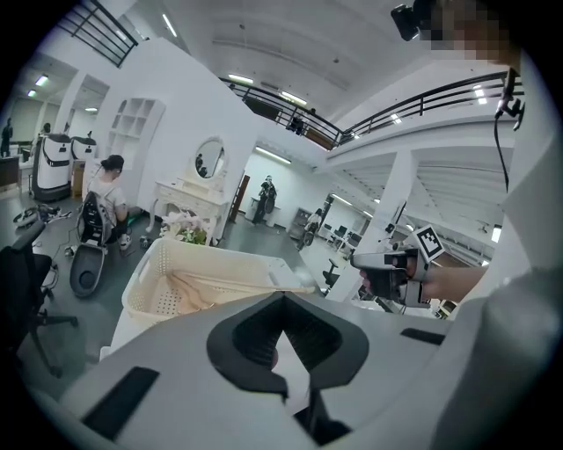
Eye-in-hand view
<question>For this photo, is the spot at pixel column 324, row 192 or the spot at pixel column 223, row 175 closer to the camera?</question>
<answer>Looks like the spot at pixel column 223, row 175.</answer>
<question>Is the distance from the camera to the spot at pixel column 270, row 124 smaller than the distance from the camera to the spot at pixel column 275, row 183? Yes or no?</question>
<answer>Yes</answer>
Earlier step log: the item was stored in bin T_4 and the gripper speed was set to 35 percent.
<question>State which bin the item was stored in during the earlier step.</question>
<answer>The item was stored in bin T_4.</answer>
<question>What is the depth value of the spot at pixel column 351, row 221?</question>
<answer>Roughly 5.47 metres from the viewpoint.</answer>
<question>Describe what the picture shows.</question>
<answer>A fisheye view past a black gripper shows a large white room with a cream plastic basket, a white vanity table, a seated person, and an upper level with black railings.</answer>
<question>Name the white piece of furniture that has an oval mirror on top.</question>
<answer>A vanity table</answer>
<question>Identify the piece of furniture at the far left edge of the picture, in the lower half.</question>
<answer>A black office chair</answer>
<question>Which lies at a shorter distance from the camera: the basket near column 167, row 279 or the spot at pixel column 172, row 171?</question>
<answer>The basket near column 167, row 279 is in front.</answer>
